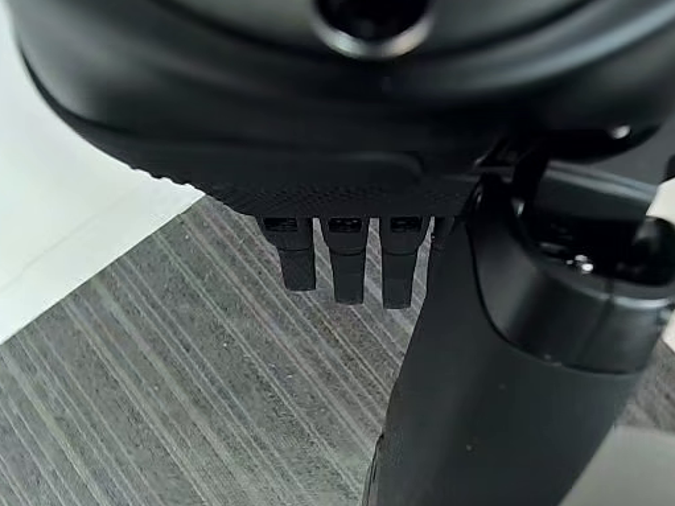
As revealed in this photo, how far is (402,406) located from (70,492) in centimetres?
61.2

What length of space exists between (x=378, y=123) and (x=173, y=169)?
34mm

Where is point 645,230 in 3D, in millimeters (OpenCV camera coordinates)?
(48, -4, 59)

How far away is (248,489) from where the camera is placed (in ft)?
1.602

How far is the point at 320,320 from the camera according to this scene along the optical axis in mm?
533

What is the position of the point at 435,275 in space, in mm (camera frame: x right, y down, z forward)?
(19, 4, 77)

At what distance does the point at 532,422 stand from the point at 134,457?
1.911 ft

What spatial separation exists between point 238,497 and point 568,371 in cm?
54.0

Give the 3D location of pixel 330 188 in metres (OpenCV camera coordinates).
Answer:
(-0.001, -0.011, 0.072)

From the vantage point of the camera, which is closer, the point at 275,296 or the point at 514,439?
the point at 514,439

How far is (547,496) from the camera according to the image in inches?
2.80

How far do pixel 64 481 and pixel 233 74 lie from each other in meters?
0.650

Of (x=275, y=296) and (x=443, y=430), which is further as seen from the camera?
(x=275, y=296)

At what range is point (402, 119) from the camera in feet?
0.177

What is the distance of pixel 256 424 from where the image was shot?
0.506 meters

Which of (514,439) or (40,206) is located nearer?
(514,439)

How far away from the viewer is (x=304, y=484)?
1.583 feet

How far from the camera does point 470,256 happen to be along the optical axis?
0.065 metres

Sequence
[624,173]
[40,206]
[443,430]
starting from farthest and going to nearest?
[40,206] → [443,430] → [624,173]

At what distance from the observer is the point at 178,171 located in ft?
0.224

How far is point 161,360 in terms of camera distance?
21.17 inches

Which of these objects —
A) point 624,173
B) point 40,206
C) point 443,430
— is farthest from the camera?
point 40,206

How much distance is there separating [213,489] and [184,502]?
0.127 ft
